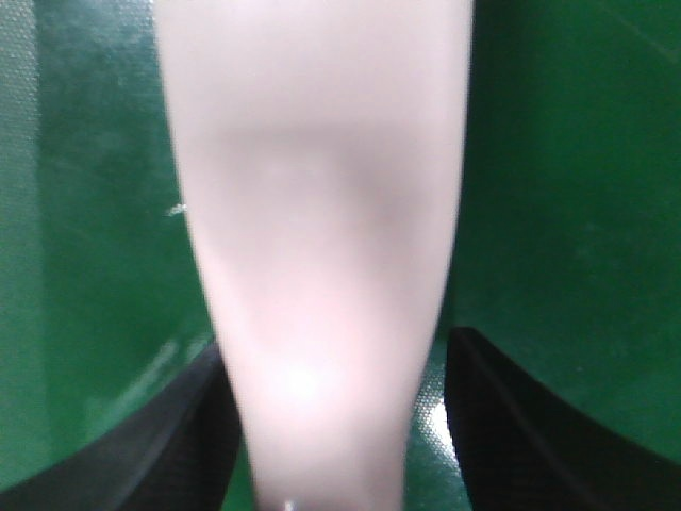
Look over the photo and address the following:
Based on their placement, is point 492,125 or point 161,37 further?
point 492,125

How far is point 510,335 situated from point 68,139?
0.123 metres

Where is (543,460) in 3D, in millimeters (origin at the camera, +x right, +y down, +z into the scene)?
(27, 29, 70)

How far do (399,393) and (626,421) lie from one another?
9.3 cm

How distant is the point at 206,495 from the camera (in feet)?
0.300

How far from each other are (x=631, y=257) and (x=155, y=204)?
12.1 centimetres

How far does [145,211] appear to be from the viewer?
133 mm

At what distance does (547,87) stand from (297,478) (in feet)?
0.323

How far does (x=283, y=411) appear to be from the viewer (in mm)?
92

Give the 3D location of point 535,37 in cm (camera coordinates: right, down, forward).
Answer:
(4.3, -4.4, 11.7)

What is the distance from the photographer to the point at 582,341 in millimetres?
142

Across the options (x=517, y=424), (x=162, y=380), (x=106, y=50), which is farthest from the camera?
(x=162, y=380)

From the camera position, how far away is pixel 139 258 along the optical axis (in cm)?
13.7

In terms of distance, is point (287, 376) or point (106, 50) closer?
point (287, 376)

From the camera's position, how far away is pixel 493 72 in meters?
0.120

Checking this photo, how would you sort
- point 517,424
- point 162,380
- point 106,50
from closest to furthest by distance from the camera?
1. point 517,424
2. point 106,50
3. point 162,380

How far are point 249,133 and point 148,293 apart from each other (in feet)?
0.254

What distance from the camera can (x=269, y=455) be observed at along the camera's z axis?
96 mm

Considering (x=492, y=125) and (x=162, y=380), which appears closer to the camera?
(x=492, y=125)

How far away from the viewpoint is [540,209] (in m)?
0.130

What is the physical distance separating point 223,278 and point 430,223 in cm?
3.6

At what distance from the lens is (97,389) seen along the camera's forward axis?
15.0cm

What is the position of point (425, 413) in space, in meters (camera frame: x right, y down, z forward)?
(0.024, 0.050, 0.151)
